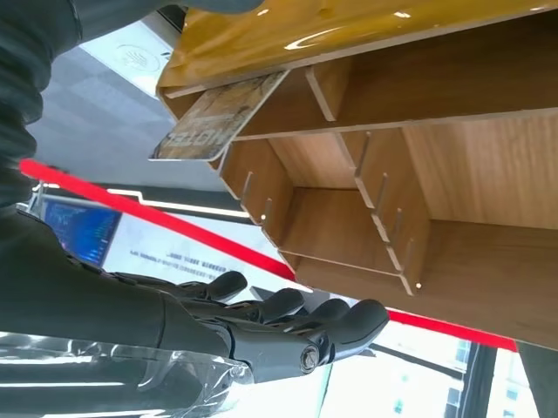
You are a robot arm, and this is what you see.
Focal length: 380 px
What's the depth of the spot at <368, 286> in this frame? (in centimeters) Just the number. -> 25
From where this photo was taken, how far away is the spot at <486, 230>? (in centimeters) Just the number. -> 21
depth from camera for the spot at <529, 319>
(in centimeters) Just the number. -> 19
